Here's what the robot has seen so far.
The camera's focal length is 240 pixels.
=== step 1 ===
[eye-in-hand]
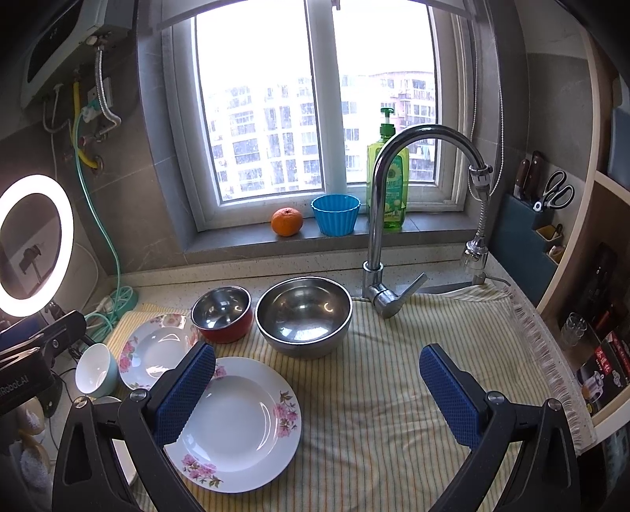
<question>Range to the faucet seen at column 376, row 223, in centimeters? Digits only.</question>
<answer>36.0</answer>
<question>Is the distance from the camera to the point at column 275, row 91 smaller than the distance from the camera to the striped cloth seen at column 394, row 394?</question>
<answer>no</answer>
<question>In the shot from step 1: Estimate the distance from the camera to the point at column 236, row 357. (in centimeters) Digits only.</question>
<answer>33.6</answer>
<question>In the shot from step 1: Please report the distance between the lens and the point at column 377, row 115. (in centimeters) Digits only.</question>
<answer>51.4</answer>
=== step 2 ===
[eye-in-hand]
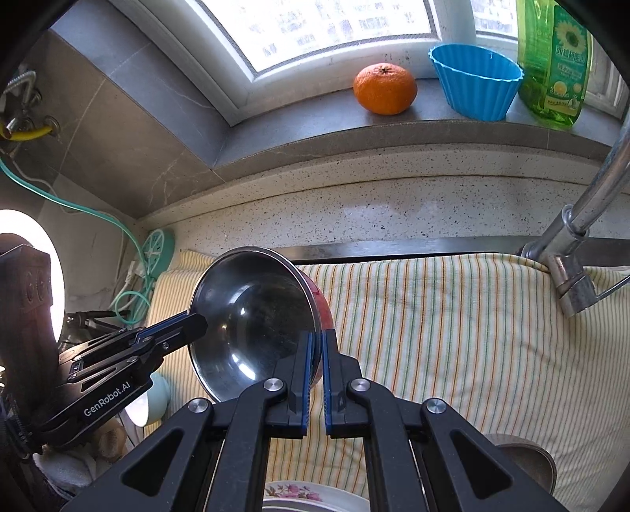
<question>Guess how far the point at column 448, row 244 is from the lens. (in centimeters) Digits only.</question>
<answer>24.6</answer>
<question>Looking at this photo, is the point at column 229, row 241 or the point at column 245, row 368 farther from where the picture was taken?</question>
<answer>point at column 229, row 241</answer>
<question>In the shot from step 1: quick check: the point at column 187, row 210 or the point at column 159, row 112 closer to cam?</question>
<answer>point at column 159, row 112</answer>
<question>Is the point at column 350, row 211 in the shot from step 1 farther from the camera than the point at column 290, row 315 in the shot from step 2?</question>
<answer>yes</answer>
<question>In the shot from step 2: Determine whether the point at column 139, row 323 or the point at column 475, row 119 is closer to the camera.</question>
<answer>point at column 475, row 119</answer>
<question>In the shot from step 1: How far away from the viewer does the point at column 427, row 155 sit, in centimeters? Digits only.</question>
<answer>59.9</answer>
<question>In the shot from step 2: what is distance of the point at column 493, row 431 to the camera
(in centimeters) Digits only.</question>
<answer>14.3</answer>
